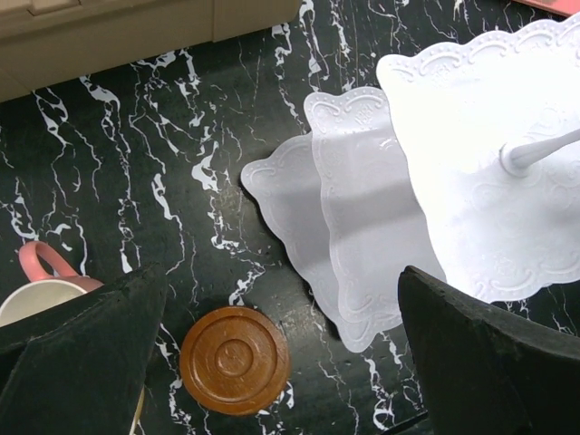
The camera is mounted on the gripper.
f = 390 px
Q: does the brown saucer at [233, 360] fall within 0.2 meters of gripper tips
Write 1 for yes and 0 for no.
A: 0
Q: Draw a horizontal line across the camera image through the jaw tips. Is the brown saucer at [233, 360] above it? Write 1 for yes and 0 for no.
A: 0
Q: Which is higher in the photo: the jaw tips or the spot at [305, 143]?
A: the spot at [305, 143]
